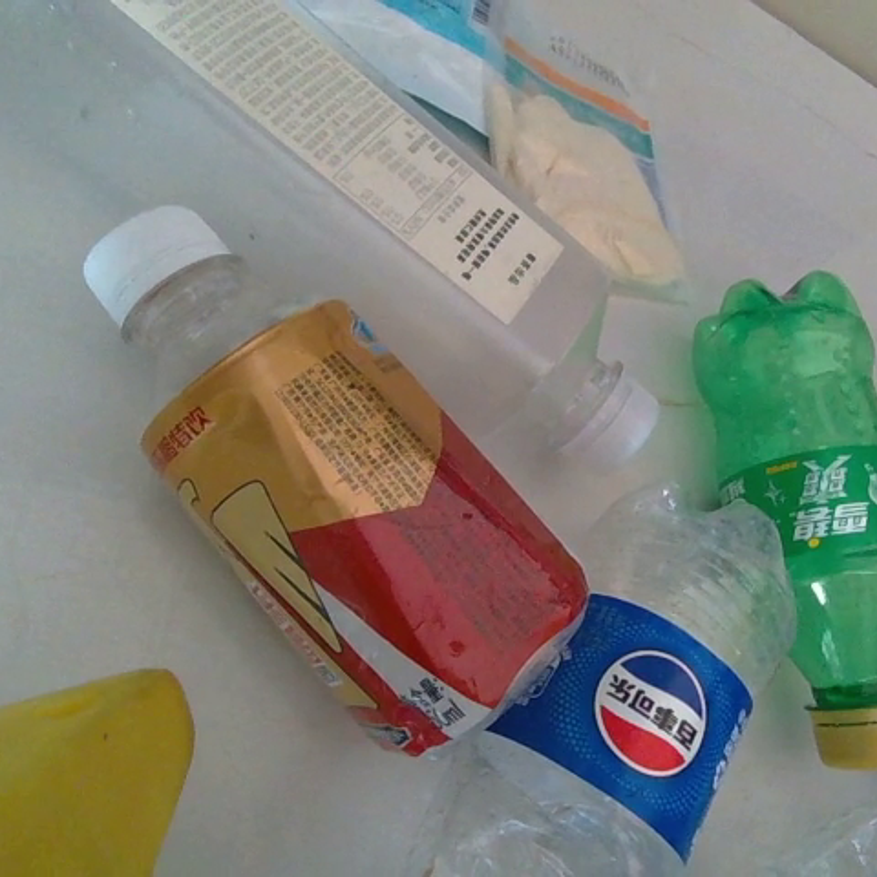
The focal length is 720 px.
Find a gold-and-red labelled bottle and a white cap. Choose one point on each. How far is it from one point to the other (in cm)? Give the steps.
Gold-and-red labelled bottle: at (353, 530), depth: about 14.2 cm
White cap: at (156, 256), depth: about 15.4 cm
Offset in the image plane: about 7.4 cm
Depth offset = 15.4 - 14.2 = 1.2 cm
Straight-line distance = sqrt(offset in the image plane^2 + depth offset^2) = sqrt(7.4^2 + 1.2^2) = 7.5 cm
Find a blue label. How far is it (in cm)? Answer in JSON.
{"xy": [653, 715], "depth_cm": 15.8}
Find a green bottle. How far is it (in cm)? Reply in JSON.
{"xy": [808, 459], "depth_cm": 22.0}
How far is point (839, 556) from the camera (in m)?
0.21
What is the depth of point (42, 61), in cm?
16.2
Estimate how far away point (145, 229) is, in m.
0.15
